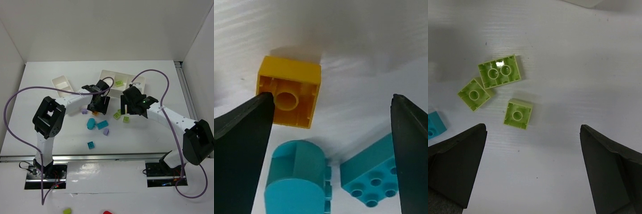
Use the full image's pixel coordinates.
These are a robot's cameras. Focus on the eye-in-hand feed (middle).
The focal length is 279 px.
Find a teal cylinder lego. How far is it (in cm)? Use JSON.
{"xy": [297, 187], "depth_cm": 16.8}
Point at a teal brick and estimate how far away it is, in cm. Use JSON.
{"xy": [371, 176], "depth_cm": 18.2}
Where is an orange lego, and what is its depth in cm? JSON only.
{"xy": [289, 91], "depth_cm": 14.4}
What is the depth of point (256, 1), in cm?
14.2
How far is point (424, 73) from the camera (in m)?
0.167
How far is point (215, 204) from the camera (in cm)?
8.6
